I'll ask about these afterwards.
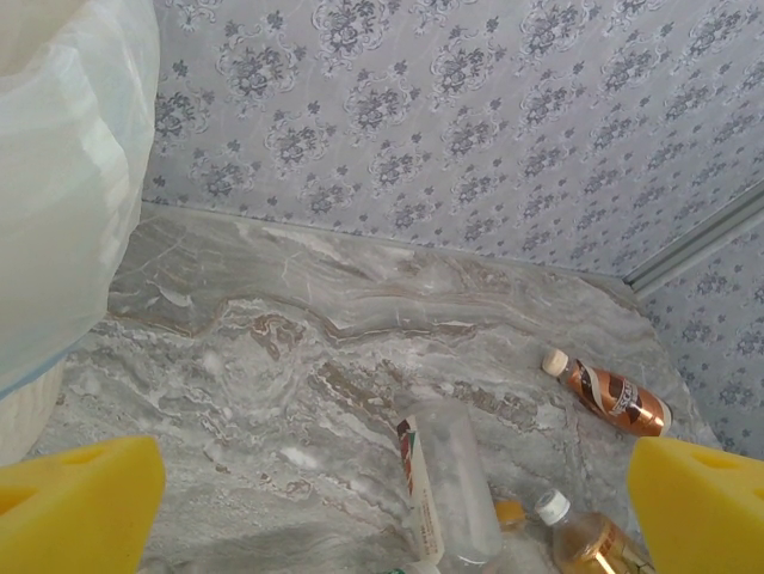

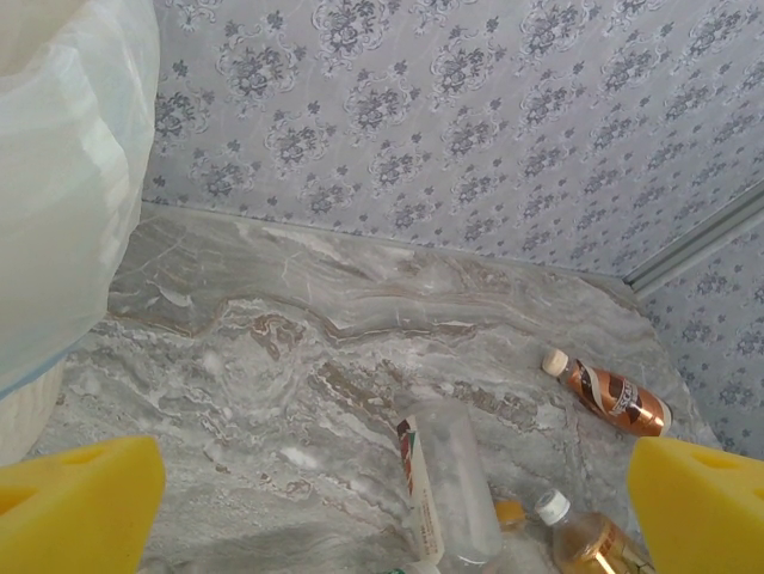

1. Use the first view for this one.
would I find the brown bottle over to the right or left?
right
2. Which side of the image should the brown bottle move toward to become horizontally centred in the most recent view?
left
